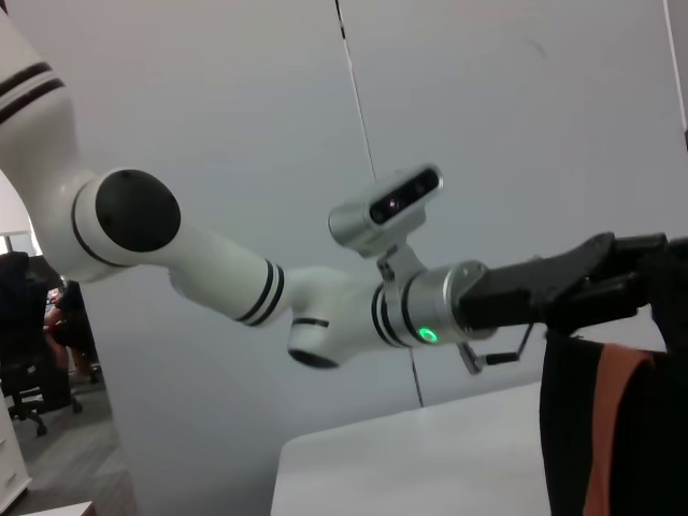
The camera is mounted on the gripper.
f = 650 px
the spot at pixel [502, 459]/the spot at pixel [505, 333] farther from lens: The spot at pixel [505, 333].
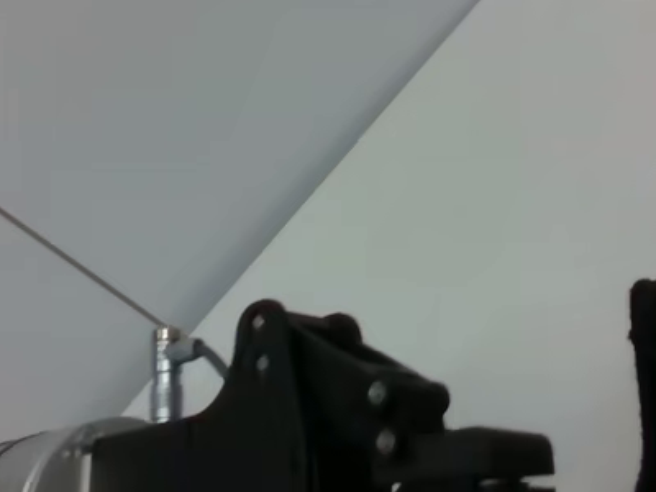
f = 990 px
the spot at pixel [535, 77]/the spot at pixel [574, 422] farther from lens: The spot at pixel [535, 77].
